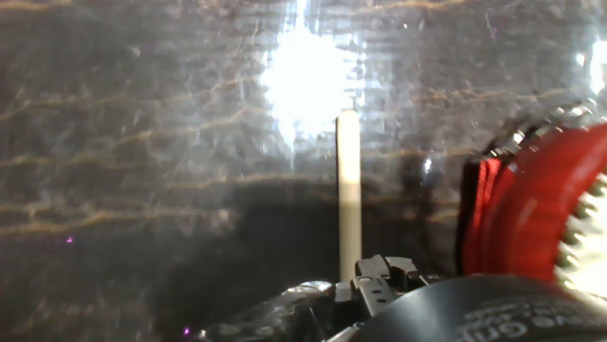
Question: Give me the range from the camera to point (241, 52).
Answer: Estimated at 28.6 centimeters.

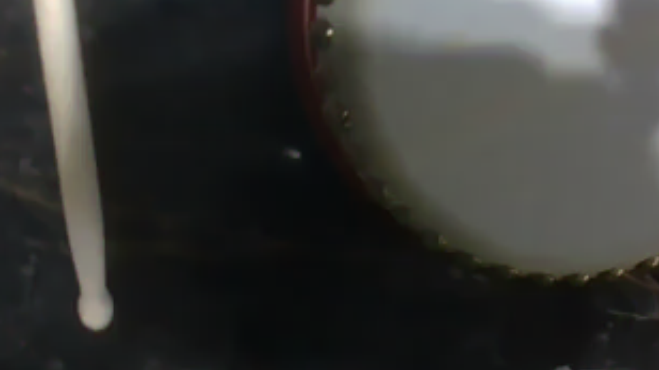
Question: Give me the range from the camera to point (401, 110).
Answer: Estimated at 29.0 centimeters.

